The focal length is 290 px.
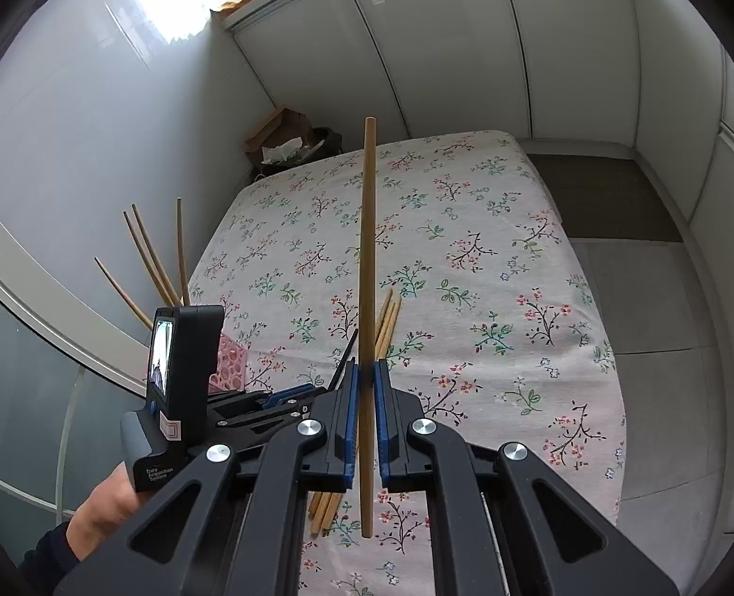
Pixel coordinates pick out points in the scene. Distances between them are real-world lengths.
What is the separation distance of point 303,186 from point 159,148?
0.38m

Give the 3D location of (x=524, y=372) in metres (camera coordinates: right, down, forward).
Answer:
(0.133, 0.062, 0.216)

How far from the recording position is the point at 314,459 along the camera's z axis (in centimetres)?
6.7

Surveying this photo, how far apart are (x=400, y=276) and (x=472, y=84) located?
2.325 feet

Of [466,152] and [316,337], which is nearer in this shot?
[316,337]

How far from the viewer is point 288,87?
74.1 cm

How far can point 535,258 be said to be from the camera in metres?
0.27

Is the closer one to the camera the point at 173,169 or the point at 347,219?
the point at 347,219

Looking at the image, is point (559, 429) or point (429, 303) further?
point (429, 303)

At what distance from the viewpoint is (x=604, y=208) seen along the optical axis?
59.7 centimetres

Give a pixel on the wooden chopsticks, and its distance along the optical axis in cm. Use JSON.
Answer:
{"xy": [388, 317], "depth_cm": 29.4}

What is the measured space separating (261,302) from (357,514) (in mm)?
286

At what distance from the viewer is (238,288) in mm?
409

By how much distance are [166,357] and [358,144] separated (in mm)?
951

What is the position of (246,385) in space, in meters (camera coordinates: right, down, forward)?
(-0.141, 0.103, 0.311)

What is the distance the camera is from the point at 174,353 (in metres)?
0.13

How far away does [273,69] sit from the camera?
683mm

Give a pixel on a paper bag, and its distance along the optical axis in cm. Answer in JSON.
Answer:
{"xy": [286, 144], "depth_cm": 63.4}

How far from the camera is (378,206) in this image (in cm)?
39.5

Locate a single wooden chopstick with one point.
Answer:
(368, 232)
